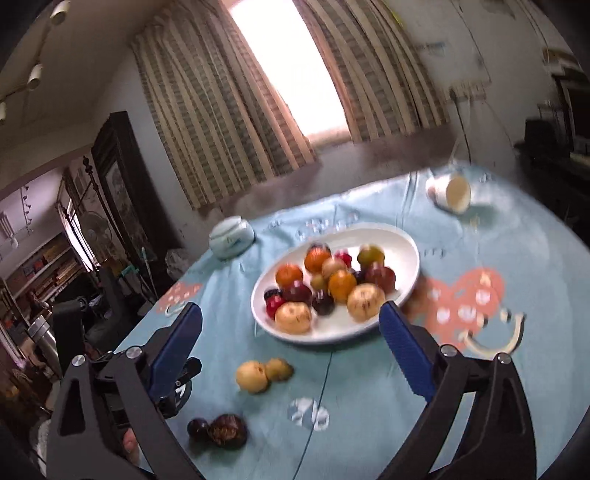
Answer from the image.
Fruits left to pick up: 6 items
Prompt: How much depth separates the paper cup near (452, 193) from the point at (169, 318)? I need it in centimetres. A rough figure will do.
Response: 11

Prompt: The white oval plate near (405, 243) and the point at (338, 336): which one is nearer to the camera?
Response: point at (338, 336)

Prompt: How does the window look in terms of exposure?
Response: The window is overexposed and appears as a bright white area.

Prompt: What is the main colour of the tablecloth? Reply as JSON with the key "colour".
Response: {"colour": "light blue"}

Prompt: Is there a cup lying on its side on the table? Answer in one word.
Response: Yes

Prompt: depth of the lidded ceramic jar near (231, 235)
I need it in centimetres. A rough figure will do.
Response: 61

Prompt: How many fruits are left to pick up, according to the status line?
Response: There are 6 items left to pick up.

